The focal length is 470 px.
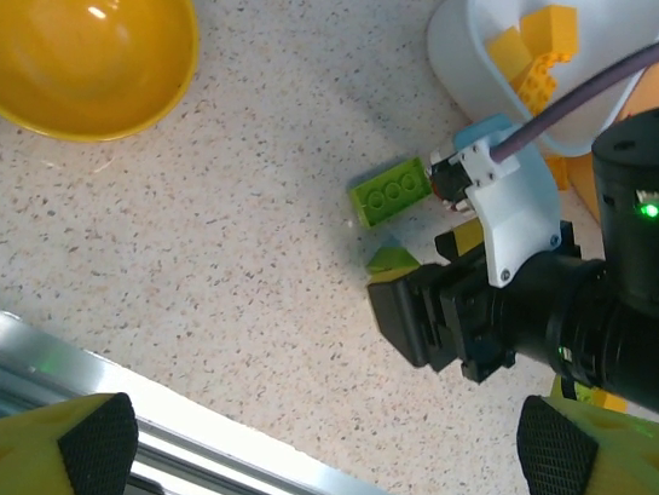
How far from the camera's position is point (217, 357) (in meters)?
0.30

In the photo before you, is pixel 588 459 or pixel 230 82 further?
pixel 230 82

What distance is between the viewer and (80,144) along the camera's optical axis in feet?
0.87

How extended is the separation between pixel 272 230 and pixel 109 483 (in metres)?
0.24

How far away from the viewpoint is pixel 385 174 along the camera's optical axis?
34.8 centimetres

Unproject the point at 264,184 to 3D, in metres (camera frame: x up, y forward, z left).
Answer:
(0.042, 0.314, 0.044)

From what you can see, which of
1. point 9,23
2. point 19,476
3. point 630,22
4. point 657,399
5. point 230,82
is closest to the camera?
point 19,476

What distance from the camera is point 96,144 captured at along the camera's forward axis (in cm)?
26.9

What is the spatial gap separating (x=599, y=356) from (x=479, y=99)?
0.22 metres

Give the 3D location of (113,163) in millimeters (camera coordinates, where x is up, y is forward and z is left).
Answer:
(49, 273, 127)

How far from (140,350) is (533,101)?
0.36 m

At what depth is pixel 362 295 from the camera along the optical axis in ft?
1.14

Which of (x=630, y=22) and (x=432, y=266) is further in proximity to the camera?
(x=630, y=22)

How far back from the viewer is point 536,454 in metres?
0.09

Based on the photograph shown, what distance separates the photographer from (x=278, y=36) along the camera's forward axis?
1.044 ft

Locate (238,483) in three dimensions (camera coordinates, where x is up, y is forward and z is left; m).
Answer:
(-0.157, 0.312, 0.061)

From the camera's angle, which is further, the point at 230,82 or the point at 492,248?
the point at 230,82

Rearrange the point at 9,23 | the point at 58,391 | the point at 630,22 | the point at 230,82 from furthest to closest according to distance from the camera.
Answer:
the point at 630,22
the point at 230,82
the point at 58,391
the point at 9,23

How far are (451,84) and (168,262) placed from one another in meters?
0.25

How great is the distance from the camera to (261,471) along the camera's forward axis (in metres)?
0.32

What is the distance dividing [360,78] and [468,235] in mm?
139

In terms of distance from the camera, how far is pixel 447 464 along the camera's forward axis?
1.269 ft

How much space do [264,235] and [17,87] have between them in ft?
0.52
